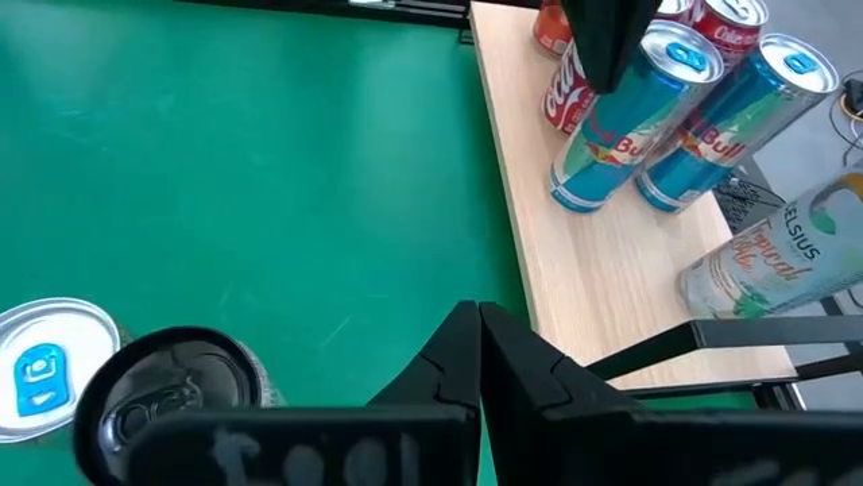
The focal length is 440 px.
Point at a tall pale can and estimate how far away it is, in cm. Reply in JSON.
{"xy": [789, 262], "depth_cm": 25.3}
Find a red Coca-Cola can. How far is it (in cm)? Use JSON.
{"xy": [738, 24], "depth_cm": 30.6}
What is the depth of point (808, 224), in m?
0.241
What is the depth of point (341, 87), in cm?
43.5
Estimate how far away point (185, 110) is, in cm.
38.6
